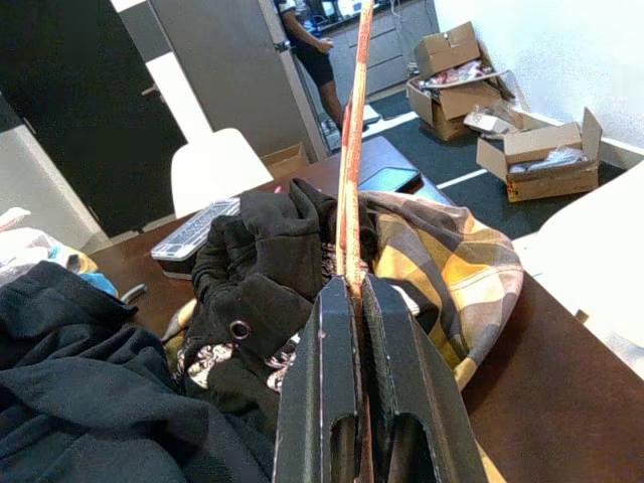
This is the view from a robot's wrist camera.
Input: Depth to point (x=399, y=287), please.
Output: 279 millimeters
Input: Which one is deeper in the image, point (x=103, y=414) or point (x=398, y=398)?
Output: point (x=103, y=414)
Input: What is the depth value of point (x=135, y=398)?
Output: 226 millimeters
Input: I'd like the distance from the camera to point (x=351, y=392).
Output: 68 millimeters
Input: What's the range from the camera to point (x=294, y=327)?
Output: 237 millimeters
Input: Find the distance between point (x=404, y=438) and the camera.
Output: 67 millimeters
